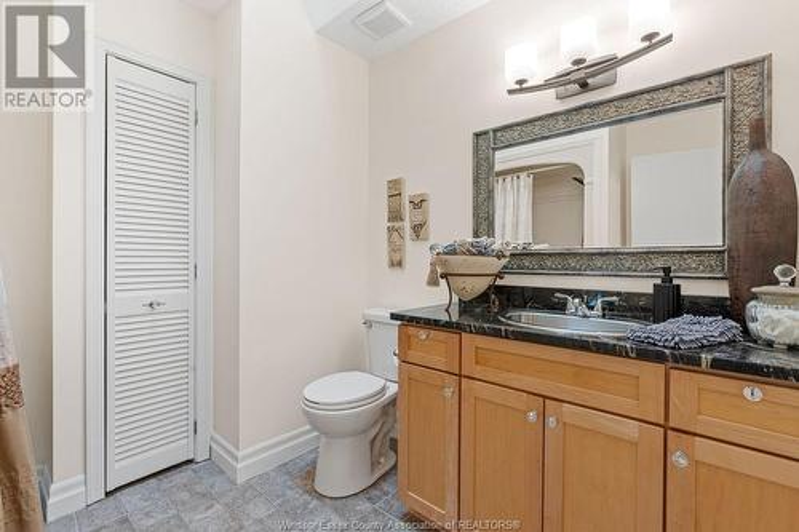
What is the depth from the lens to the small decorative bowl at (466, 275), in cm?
173.4
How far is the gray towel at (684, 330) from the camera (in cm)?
109.7
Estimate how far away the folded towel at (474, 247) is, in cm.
173.0
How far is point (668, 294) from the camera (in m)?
1.366
